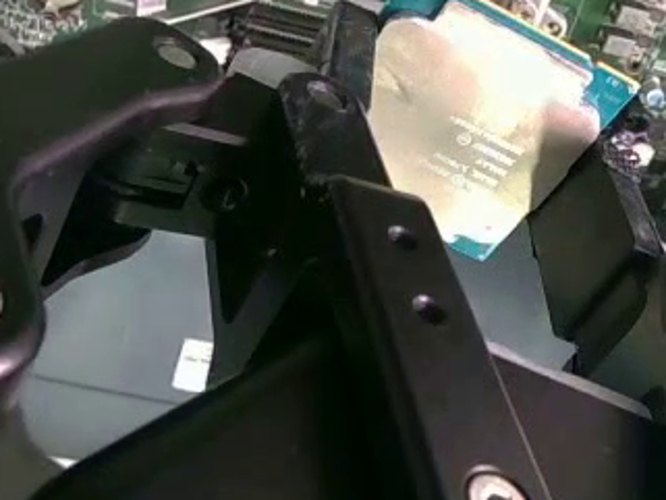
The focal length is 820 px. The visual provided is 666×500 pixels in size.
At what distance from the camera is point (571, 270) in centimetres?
13.5

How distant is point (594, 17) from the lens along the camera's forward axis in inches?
10.10

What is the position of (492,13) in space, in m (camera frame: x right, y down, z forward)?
(0.026, -0.039, 0.130)

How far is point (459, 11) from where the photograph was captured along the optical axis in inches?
5.15

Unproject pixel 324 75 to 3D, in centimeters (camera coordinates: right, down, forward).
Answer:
(-0.1, -2.5, 11.5)

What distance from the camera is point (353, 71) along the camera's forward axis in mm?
123

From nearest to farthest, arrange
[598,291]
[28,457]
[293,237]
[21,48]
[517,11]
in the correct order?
1. [28,457]
2. [293,237]
3. [598,291]
4. [517,11]
5. [21,48]

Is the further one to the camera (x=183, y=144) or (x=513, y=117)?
(x=513, y=117)

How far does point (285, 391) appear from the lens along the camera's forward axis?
0.248 feet

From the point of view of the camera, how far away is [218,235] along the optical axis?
4.44 inches

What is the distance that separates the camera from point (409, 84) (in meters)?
0.138

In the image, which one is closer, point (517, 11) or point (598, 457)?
point (598, 457)

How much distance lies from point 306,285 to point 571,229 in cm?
6.6

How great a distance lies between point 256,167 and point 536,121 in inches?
2.15

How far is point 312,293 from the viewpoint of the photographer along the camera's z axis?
8.8 centimetres

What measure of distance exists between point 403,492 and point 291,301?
0.031 metres

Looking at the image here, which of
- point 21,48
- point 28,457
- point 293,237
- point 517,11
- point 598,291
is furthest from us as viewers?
point 21,48

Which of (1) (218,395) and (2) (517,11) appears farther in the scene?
(2) (517,11)

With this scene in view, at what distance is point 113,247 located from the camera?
0.108 metres

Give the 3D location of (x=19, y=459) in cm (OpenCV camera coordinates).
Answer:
(-2.4, 1.6, 6.8)

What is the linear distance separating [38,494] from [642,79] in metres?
0.253

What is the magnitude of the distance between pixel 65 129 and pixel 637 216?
8.6cm

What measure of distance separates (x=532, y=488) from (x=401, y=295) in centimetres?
2.1
